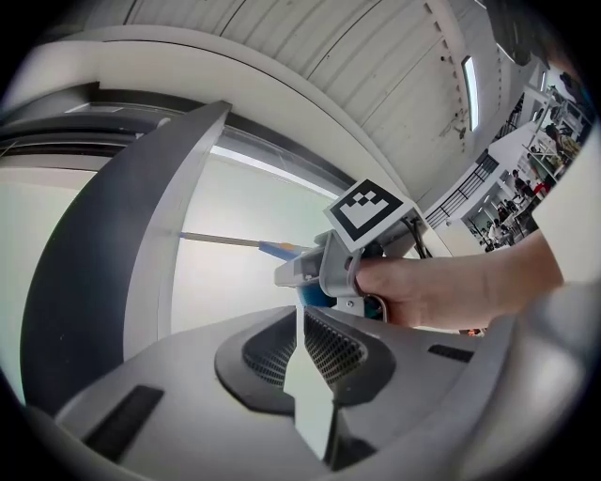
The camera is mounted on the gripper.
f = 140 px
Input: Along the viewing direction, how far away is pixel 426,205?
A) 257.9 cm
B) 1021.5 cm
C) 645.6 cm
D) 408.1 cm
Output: A)
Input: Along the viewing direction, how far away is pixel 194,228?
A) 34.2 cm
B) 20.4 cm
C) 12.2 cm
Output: B)
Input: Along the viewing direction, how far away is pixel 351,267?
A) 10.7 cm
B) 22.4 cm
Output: A)
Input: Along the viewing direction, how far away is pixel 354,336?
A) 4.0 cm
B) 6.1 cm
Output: B)
